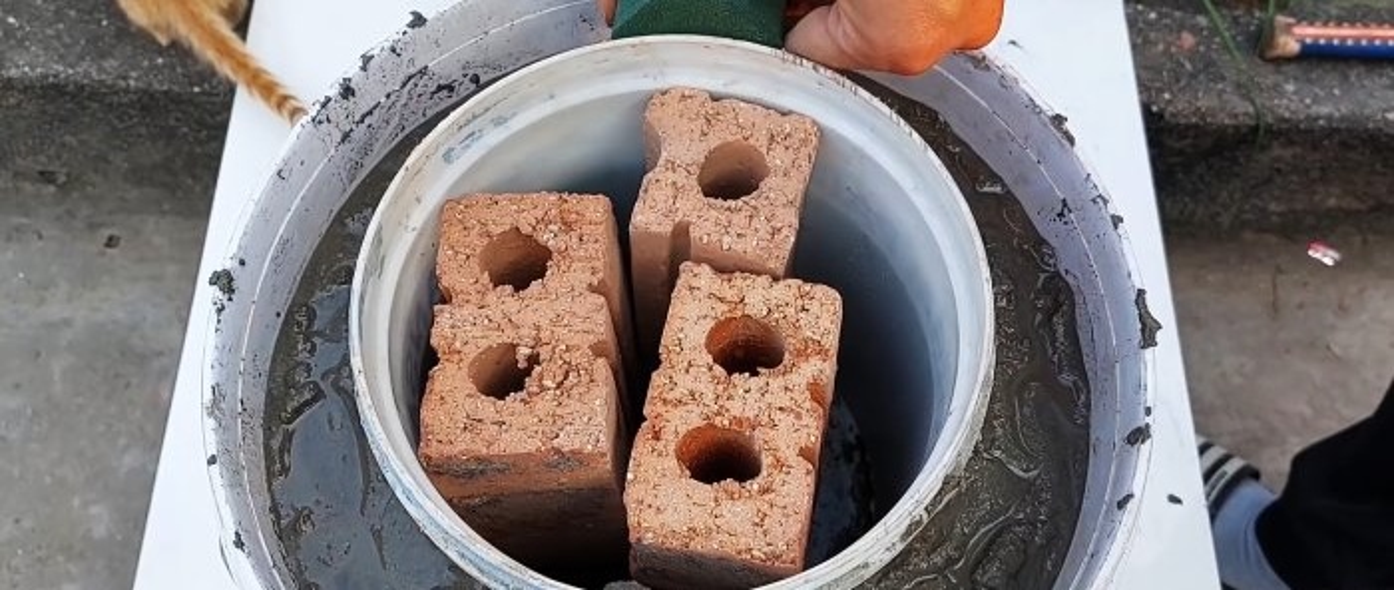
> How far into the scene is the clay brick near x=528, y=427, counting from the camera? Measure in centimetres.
114.7 cm.
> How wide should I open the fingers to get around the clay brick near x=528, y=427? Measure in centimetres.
11.4 cm.
